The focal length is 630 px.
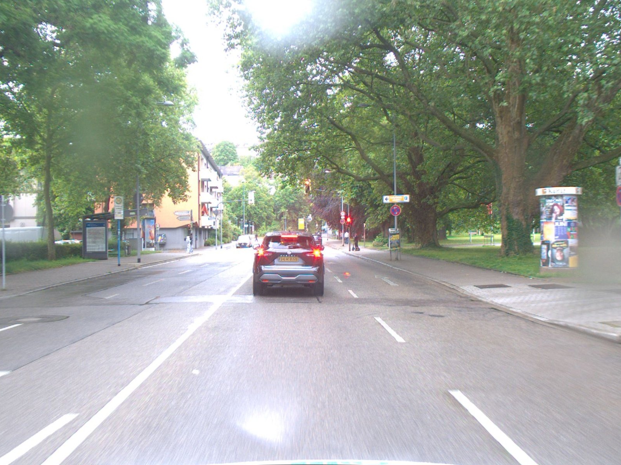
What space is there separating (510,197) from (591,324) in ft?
61.1

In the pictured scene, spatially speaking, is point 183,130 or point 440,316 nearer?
point 440,316

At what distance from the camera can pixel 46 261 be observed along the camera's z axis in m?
31.8

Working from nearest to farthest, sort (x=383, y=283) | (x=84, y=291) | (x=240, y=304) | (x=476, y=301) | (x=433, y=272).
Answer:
(x=240, y=304)
(x=476, y=301)
(x=84, y=291)
(x=383, y=283)
(x=433, y=272)

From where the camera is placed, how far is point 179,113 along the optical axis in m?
44.6

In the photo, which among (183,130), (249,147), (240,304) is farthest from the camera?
(249,147)

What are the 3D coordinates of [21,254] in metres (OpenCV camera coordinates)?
(-15.56, 1.15, 33.62)

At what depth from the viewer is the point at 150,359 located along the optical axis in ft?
25.2

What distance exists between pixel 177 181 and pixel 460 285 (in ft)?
88.9

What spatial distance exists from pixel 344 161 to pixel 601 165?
24.8 meters

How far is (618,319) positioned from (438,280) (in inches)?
412

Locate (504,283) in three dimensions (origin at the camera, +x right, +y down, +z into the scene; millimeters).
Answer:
(5786, 1460, 18742)

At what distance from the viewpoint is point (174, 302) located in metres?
14.5

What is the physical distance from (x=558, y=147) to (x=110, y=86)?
19997mm

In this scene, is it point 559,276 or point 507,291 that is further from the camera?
point 559,276

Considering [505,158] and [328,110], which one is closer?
[505,158]

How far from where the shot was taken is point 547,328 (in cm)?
1090

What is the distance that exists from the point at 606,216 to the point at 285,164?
23223 millimetres

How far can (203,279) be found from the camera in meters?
22.1

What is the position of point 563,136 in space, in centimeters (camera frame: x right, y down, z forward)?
(1168, -422, 2893)

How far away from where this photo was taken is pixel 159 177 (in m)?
44.9

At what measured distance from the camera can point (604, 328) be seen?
402 inches

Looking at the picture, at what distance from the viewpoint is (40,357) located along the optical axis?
8027mm
